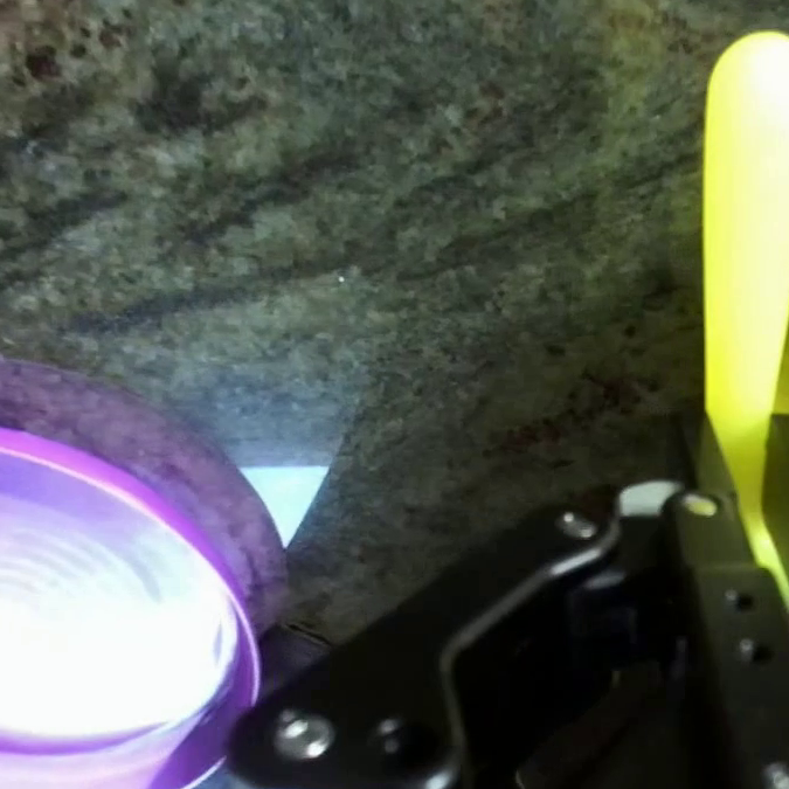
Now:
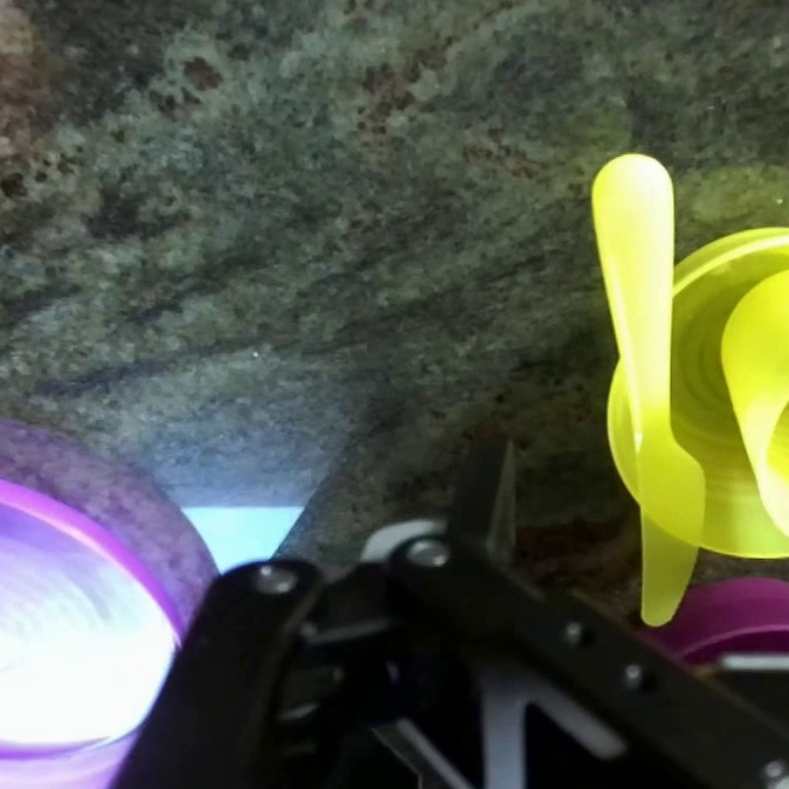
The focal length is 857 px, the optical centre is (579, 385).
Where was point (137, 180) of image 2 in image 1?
[200, 56]
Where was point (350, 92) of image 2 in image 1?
out of view
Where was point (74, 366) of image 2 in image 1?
[118, 295]
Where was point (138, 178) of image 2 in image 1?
[202, 52]
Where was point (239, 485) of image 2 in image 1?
[314, 439]
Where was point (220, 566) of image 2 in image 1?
[282, 534]
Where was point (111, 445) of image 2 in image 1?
[163, 392]
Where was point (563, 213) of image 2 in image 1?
hidden
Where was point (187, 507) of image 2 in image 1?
[248, 467]
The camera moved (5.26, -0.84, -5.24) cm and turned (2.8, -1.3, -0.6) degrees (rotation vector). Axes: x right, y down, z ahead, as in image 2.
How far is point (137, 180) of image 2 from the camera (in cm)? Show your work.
Match in image 1: (200, 56)
Lens distortion: small
Corrected for the turn = (200, 56) rotated by (-2.8, 1.3, 0.6) degrees = (232, 102)
Disparity in x = 232 - 137 = 95 px
Pixels from centre = 232 - 579 = -347 px
Depth = (focal length · move right - pixels from centre · move ahead) / disparity = (857 · 5.26 - (-347) · (-5.24)) / 95 = (4507.82 - 1818.28) / 95 = 2689.54 / 95 = 28.3 cm
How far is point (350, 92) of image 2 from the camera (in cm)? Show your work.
Match in image 1: out of view, so can't triangulate
Estimated depth ≈ 27.3 cm
